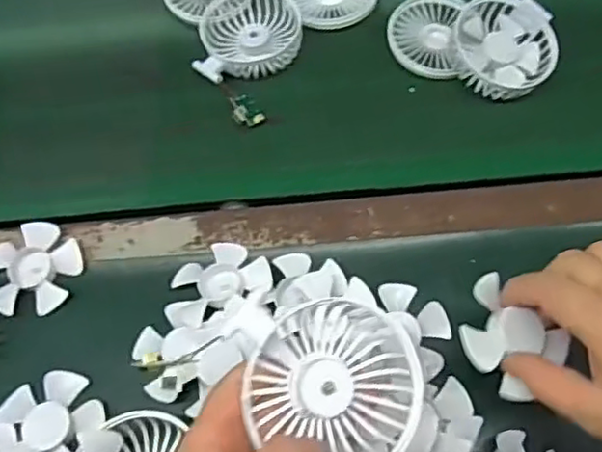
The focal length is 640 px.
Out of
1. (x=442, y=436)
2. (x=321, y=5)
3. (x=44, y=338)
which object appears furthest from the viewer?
(x=321, y=5)

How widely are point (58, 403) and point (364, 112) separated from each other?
357 millimetres

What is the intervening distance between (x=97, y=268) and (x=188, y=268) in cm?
7.2

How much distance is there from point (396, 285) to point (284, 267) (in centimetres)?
8.4

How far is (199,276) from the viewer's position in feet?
1.590

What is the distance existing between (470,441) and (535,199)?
18.7 cm

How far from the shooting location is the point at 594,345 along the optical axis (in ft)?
0.992

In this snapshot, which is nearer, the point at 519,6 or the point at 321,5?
the point at 519,6

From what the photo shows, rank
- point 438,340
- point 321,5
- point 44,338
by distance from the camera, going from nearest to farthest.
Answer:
1. point 438,340
2. point 44,338
3. point 321,5

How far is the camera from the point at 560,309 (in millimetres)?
315

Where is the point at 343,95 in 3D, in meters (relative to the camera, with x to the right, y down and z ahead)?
(0.041, -0.124, 0.603)

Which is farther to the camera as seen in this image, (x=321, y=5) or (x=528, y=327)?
(x=321, y=5)

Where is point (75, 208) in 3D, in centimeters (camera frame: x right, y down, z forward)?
(-18.1, -1.5, 53.2)

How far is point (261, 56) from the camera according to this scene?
22.53 inches

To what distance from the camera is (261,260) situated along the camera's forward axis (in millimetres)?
480

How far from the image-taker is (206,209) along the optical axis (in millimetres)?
526

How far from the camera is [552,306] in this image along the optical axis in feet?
1.050

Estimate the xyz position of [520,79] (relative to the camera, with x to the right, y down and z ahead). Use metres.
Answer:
(0.185, -0.124, 0.527)

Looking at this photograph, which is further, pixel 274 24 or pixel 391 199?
pixel 274 24

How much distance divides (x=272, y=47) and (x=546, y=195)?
10.71 inches

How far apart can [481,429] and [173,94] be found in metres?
0.366

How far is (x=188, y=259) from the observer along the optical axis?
0.499m

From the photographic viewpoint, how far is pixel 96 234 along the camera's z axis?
0.519m
